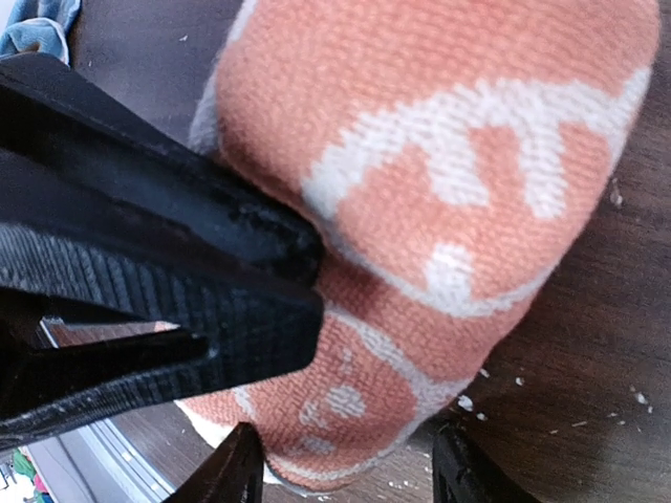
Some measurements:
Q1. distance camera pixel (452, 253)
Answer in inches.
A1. It's about 1.8 in away.

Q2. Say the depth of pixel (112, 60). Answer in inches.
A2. The camera is 6.3 in from pixel (112, 60).

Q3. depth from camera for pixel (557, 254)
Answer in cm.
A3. It's roughly 4.5 cm from the lens.

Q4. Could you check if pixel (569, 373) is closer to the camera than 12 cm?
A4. yes

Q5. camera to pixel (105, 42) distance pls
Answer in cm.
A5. Around 16.5 cm.

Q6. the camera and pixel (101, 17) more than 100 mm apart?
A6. yes

